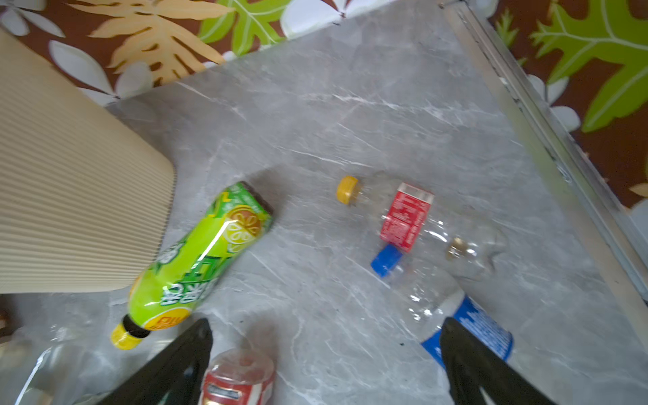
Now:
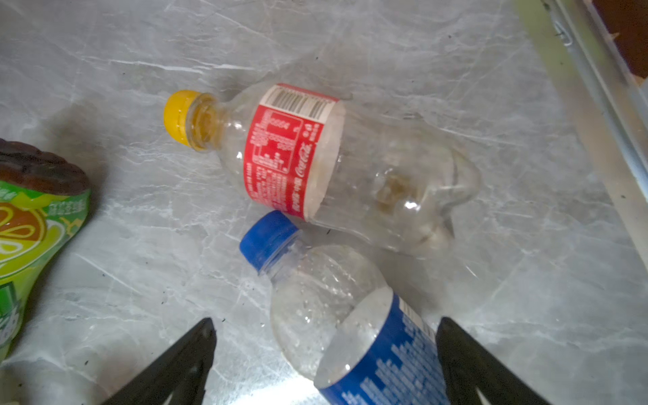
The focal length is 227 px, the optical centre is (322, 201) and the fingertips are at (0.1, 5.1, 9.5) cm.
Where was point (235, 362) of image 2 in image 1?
[341, 340]
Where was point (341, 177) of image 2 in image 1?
[431, 231]
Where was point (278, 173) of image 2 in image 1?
[404, 223]
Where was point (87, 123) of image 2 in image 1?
[271, 180]
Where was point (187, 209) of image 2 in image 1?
[323, 237]
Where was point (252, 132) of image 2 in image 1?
[394, 202]
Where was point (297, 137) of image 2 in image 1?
[416, 207]
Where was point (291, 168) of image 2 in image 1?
[412, 221]
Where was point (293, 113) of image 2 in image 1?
[415, 197]
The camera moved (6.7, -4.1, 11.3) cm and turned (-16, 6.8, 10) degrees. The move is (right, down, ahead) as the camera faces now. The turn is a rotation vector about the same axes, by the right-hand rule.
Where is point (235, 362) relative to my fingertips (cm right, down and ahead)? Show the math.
Match in image 1: (341, 340)
Lens distortion: small
Corrected for the turn = (341, 340) rotated by (16, -6.8, -10) degrees = (329, 261)
Shift in y = 261 - 362 = -101 px
Pixels from centre = 261 - 201 = 60 px
Depth = (focal length × move down - pixels from centre × move ahead) / shift = (227 × (-4.1) - 60 × 11.3) / (-101) = (-930.7 - 678) / (-101) = -1608.7 / (-101) = 15.9 cm
Right of the camera ≈ -6.2 cm
Down from the camera ≈ 10.5 cm
Offset = (right, down, depth) - fingertips = (-6.2, 10.5, 15.9) - (0.1, 5.1, 9.5) = (-6.3, 5.4, 6.4) cm
Between the fingers? no
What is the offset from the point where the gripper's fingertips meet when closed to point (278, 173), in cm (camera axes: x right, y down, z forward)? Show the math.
Match in image 1: (404, 223)
Lens distortion: small
Corrected for the turn = (404, 223) rotated by (16, -6.8, -10) degrees = (373, 147)
Shift in x = 373 - 278 = 95 px
Pixels from centre = 373 - 322 = 51 px
Depth = (focal length × move right - pixels from centre × move ahead) / shift = (227 × 6.7 - 51 × 11.3) / 95 = (1520.9 - 576.3) / 95 = 944.6 / 95 = 9.9 cm
Right of the camera = (x - centre x) × depth / focal length = (278 - 322) × 9.9 / 227 = -1.9 cm
Down from the camera = (y - centre y) × depth / focal length = (173 - 201) × 9.9 / 227 = -1.2 cm
Offset = (right, down, depth) - fingertips = (-1.9, -1.2, 9.9) - (0.1, 5.1, 9.5) = (-2.0, -6.3, 0.4) cm
Between the fingers? no
